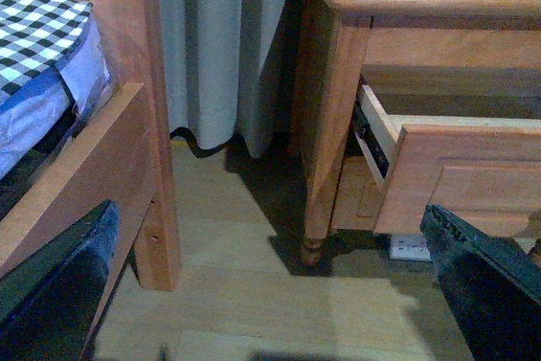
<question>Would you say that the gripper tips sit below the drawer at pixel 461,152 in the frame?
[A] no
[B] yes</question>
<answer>B</answer>
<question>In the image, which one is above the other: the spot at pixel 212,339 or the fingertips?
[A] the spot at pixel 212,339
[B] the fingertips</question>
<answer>B</answer>
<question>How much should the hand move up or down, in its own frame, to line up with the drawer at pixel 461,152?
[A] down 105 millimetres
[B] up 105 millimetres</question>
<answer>A</answer>
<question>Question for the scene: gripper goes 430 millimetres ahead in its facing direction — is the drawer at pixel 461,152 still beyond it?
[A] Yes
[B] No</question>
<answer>B</answer>
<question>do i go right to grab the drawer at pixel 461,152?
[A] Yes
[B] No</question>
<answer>A</answer>
